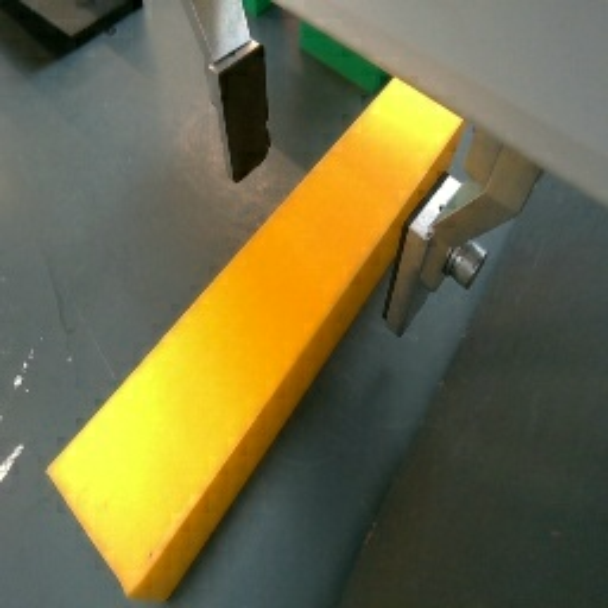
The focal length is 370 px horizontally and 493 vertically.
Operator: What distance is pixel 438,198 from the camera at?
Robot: Pixel 438,198 sits about 100 mm away.
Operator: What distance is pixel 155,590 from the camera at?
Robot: Pixel 155,590 sits about 104 mm away.
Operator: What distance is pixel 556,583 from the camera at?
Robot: Pixel 556,583 sits about 85 mm away.
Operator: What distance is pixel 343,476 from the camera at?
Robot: Pixel 343,476 sits about 140 mm away.
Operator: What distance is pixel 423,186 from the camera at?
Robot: Pixel 423,186 sits about 157 mm away.
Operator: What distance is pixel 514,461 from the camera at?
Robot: Pixel 514,461 sits about 108 mm away.
